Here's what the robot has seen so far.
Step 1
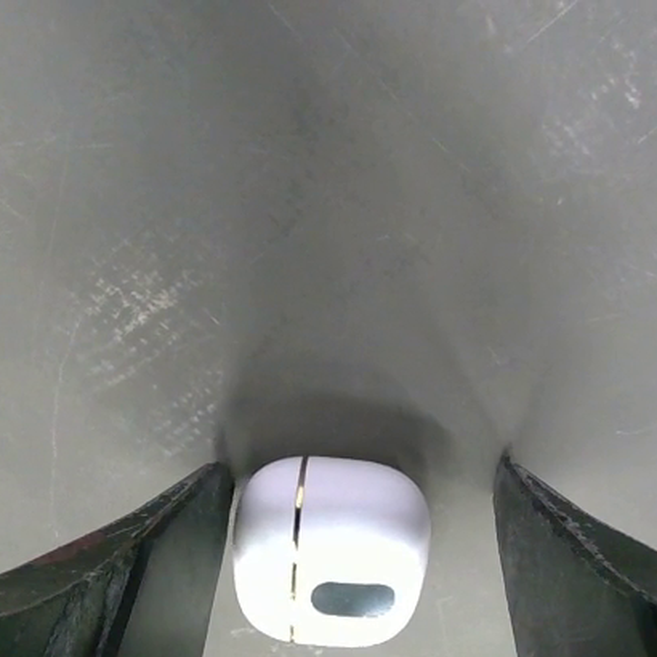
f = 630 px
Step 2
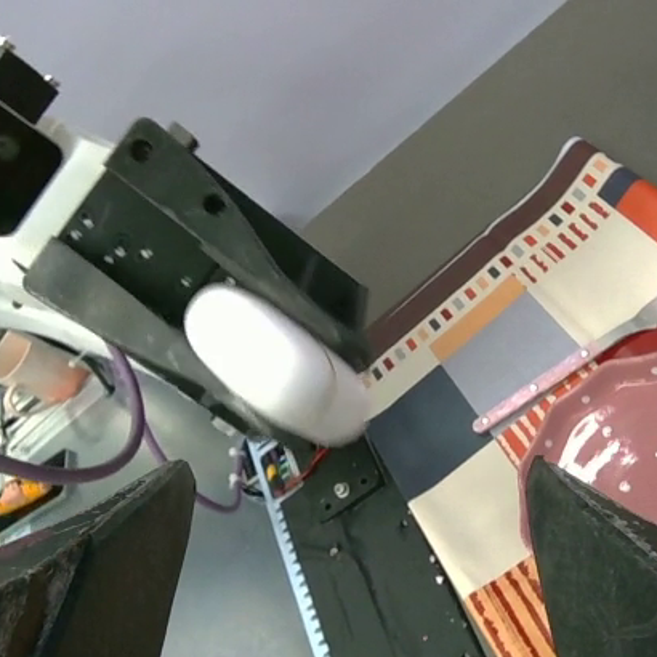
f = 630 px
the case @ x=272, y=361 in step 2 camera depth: 6.1 inches
